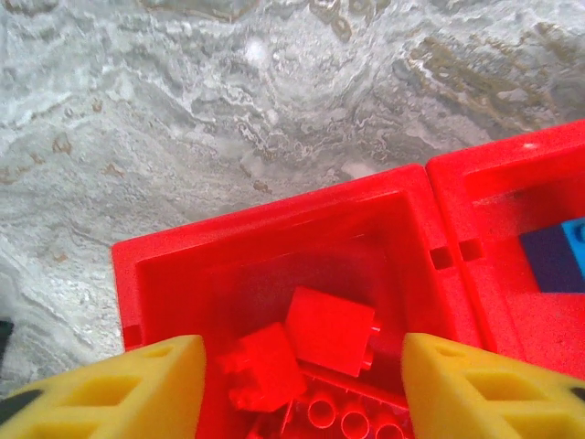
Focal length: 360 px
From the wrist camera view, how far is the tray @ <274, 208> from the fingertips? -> The fingertips are 2.2 in from the tray @ <274, 208>.
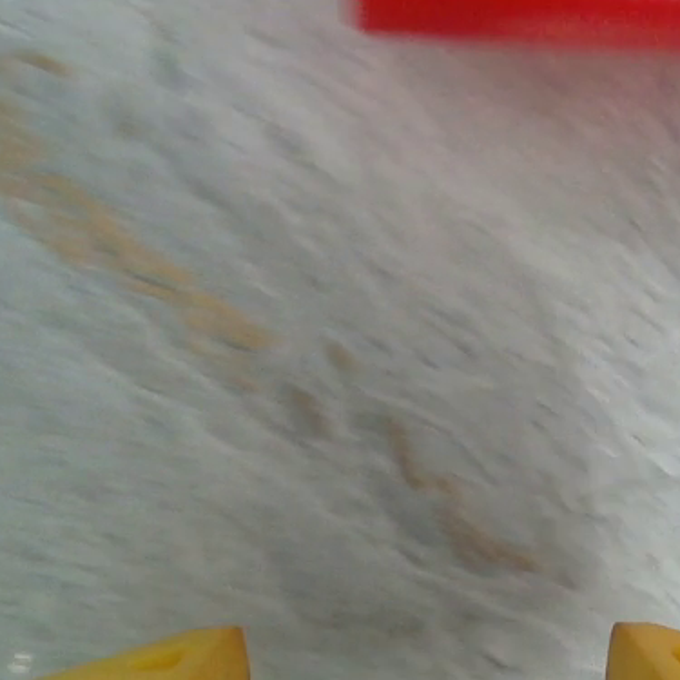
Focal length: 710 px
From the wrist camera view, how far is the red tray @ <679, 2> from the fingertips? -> The fingertips are 3.4 in from the red tray @ <679, 2>.
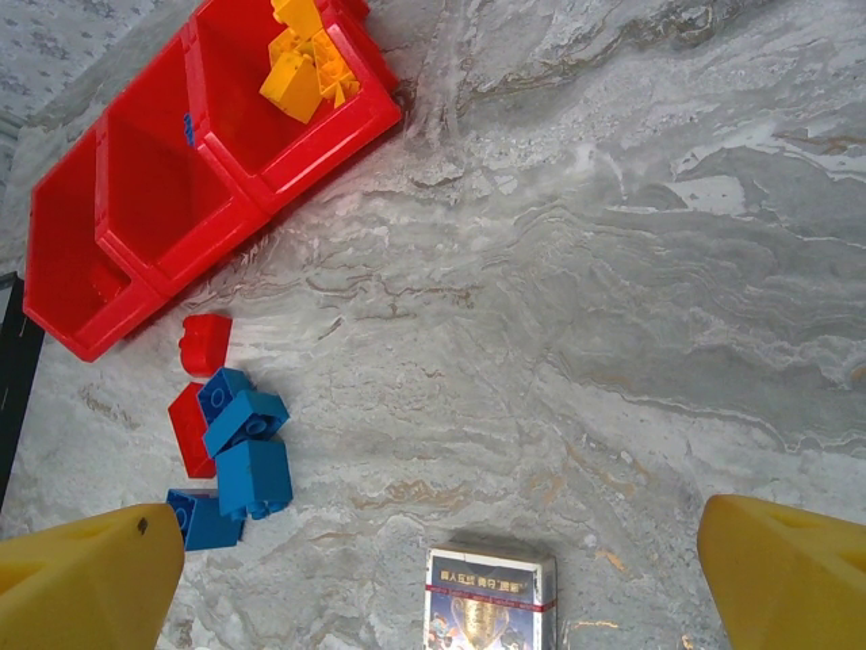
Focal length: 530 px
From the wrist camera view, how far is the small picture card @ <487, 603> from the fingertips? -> The fingertips are 6.7 in from the small picture card @ <487, 603>.
